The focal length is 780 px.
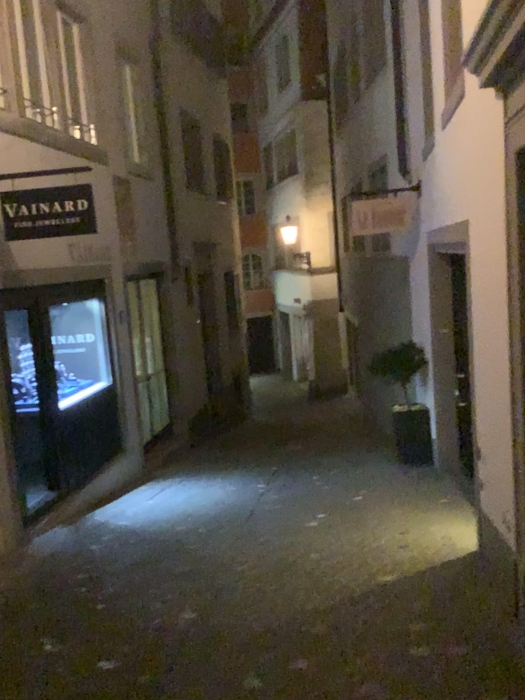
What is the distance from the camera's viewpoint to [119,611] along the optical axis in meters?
4.52

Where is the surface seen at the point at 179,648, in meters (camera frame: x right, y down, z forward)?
(-0.43, 1.54, 4.00)

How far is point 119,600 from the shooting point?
471cm

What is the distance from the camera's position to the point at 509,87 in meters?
3.19

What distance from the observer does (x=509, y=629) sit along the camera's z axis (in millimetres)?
3928

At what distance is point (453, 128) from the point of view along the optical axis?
179 inches

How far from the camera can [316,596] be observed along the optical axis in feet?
15.5

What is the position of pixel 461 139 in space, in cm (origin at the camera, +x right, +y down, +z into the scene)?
(112, -118, 444)

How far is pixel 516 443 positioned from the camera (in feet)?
13.3

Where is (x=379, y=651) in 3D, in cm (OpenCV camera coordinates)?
(57, 148, 381)

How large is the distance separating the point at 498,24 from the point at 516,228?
44.8 inches

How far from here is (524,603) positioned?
4.14m

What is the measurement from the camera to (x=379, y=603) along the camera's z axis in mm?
4490

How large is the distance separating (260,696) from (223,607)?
1.21 meters
